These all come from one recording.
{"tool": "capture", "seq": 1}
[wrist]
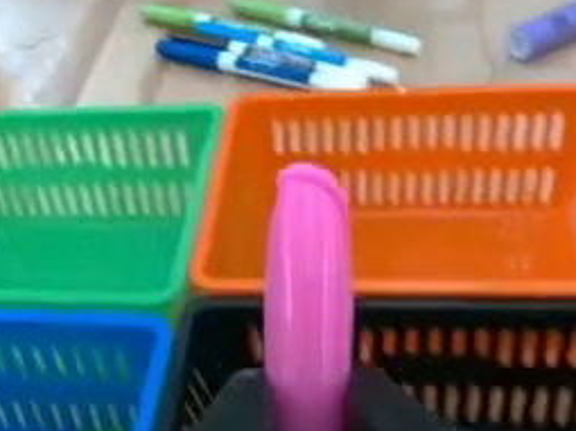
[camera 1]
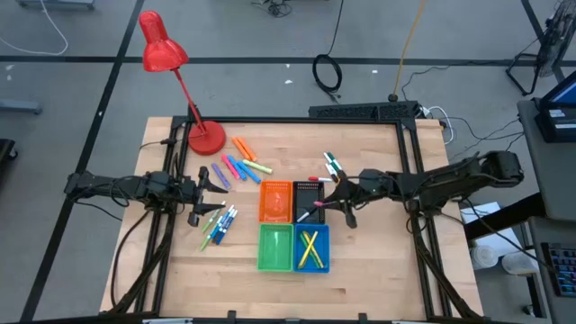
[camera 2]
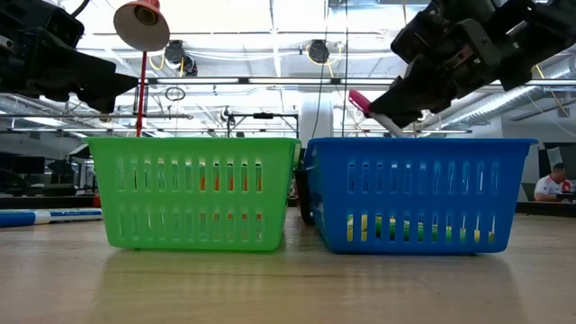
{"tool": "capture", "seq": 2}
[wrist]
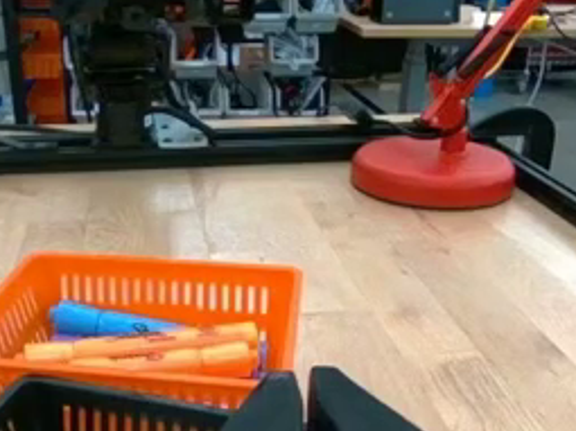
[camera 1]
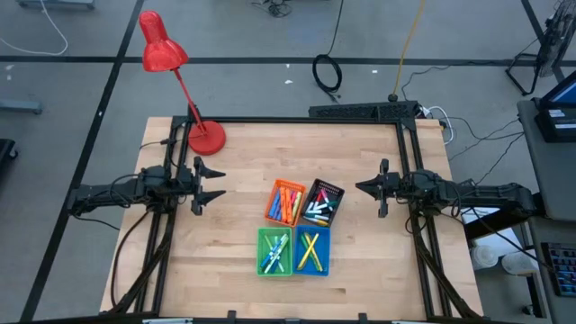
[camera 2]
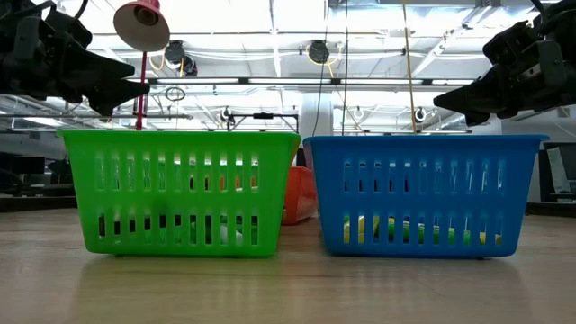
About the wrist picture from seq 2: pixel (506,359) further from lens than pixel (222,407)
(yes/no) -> Yes.
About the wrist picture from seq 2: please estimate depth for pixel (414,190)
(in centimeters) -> ~64.8 centimeters.
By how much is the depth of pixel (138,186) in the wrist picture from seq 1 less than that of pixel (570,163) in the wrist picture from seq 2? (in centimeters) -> 288.1 centimeters.
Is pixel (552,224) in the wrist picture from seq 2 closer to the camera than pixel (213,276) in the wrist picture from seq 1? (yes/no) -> No.
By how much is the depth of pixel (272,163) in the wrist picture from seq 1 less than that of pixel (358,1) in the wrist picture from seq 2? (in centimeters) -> 216.8 centimeters.
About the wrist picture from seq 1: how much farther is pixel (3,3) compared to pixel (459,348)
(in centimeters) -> ~30.8 centimeters.
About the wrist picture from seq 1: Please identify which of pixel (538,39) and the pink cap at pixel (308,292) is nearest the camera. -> The pink cap at pixel (308,292).
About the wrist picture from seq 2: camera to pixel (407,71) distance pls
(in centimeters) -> ~245.0 centimeters.
